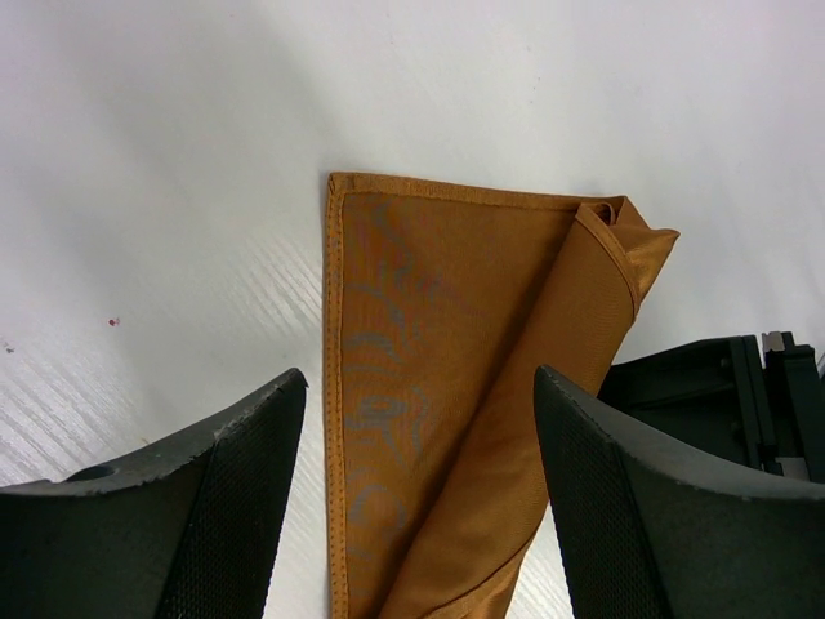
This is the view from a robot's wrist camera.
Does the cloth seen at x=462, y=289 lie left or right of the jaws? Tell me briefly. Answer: Right, no doubt.
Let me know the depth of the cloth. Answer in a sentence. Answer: That's 24.2 centimeters.
